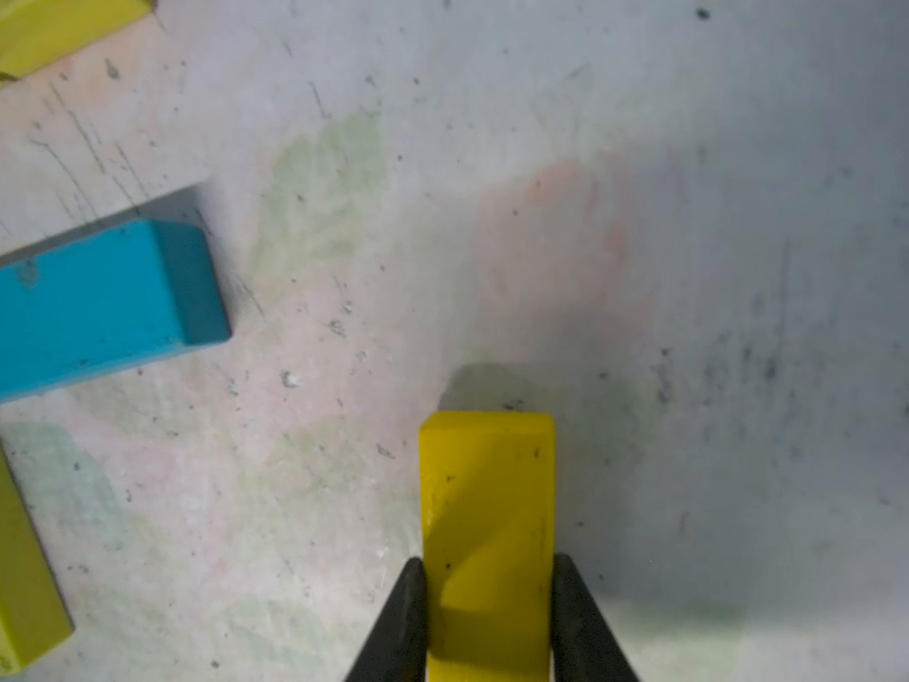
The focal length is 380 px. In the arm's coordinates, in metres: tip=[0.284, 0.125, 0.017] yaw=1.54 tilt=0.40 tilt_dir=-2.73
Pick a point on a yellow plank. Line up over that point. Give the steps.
Yellow plank: pixel (486, 502)
Going straight down, the gripper lands at: (481, 572)
Gap right in the image ≈ 0.003 m
Gap up in the image ≈ 0.023 m
Image right, in the arm's axes = (cos(yaw), sin(yaw)) = (cos(1.54), sin(1.54)) = (0.031, 1.000)
Image up, in the arm's axes = (-sin(yaw), cos(yaw)) = (-1.000, 0.031)
Move = gap right × image right + gap up × image up = 0.003 × (0.031, 1.000) + 0.023 × (-1.000, 0.031) = (-0.023, 0.004) m
Target = tip + move = (0.284, 0.125) + (-0.023, 0.004) = (0.261, 0.129) m
Length of the move = √((-0.023)² + 0.004²) = 0.023 m
Lined up before moving (within 0.02 m)? 0.023 ≥ 0.02, so no
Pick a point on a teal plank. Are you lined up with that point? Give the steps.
Teal plank: pixel (65, 312)
Going straight down, the gripper lands at: (481, 572)
Gap right in the image ≈ -0.105 m
Gap up in the image ≈ 0.059 m
Image right, in the arm's axes = (cos(yaw), sin(yaw)) = (cos(1.54), sin(1.54)) = (0.031, 1.000)
Image up, in the arm's axes = (-sin(yaw), cos(yaw)) = (-1.000, 0.031)
Move = gap right × image right + gap up × image up = -0.105 × (0.031, 1.000) + 0.059 × (-1.000, 0.031) = (-0.062, -0.103) m
Target = tip + move = (0.284, 0.125) + (-0.062, -0.103) = (0.222, 0.022) m
Length of the move = √((-0.062)² + (-0.103)²) = 0.120 m
Lined up (within 0.02 m)? 0.120 ≥ 0.02, so no
